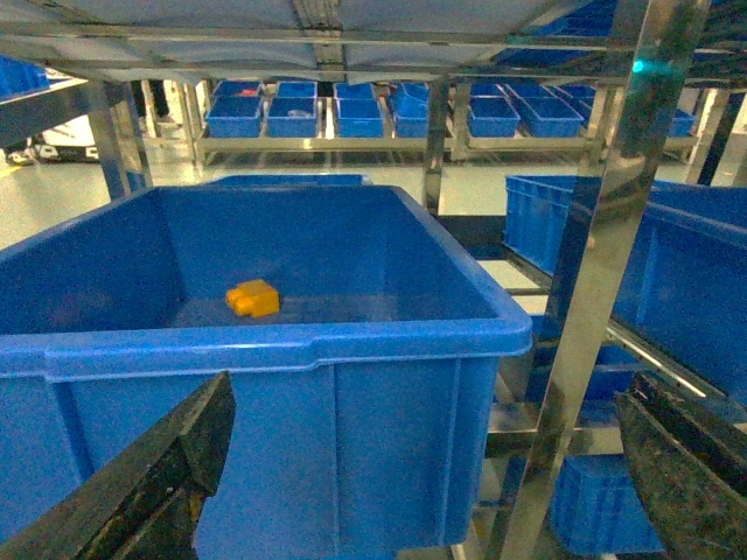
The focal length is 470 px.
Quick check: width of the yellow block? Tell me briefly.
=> Approximately 2.7 inches.
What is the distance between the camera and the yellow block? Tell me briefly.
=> 24.9 inches.
